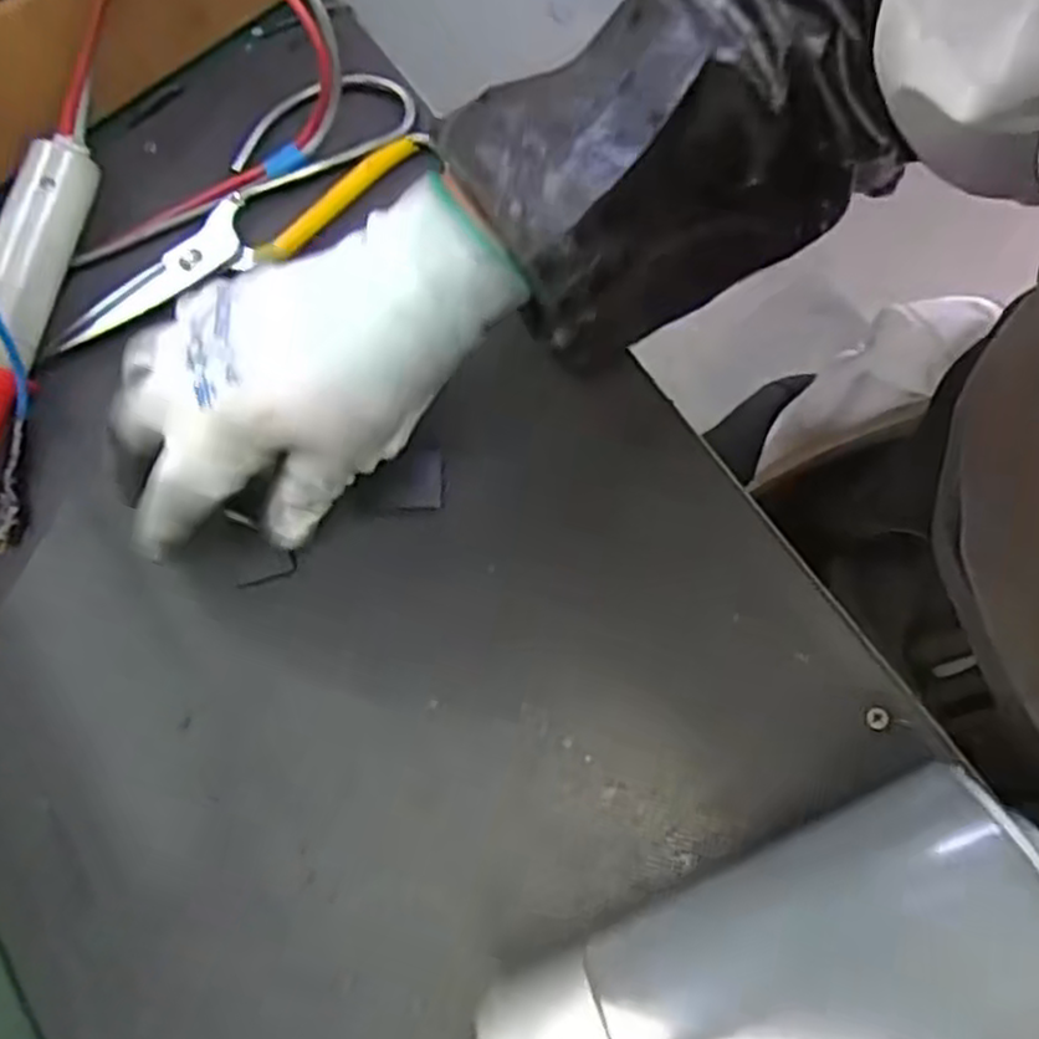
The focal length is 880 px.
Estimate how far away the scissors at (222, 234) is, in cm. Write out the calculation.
Edge pixels: (45, 355), (402, 87)
Actual size across the view ≈ 20.5 cm
Size in pixels = √((402 - 45)² + (355 - 87)²) = 446 px
Distance from the camera = focal length · actual size / size in pixels = 880 · 20.5 / 446 = 40.4 cm
